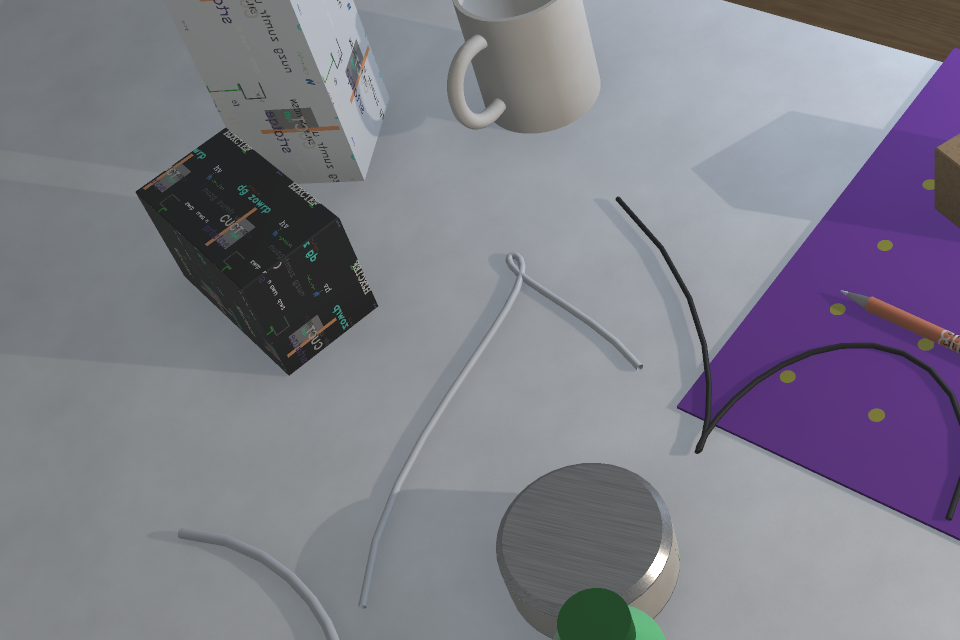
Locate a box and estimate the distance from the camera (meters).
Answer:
(259, 249), 0.809 meters

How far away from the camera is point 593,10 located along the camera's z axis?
3.271 ft

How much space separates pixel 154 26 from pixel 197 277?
30.4cm

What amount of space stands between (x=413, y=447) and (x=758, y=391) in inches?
7.29

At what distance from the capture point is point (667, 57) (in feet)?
3.114

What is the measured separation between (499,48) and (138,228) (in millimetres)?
269

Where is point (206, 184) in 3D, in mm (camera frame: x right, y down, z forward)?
(-159, -79, 854)

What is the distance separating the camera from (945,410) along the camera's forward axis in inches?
28.75

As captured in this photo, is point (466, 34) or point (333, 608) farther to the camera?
point (466, 34)

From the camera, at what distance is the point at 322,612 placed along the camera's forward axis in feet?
2.415

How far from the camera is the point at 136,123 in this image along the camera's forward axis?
1.035 m

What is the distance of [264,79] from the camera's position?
2.902 ft

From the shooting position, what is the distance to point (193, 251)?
2.746 ft

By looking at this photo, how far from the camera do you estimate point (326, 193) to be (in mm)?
942

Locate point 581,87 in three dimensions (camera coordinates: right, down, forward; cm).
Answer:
(6.3, -14.5, 91.9)

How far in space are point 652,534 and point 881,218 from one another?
250 mm

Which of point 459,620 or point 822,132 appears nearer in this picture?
point 459,620

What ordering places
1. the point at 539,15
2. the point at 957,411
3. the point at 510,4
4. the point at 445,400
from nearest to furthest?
1. the point at 957,411
2. the point at 445,400
3. the point at 539,15
4. the point at 510,4
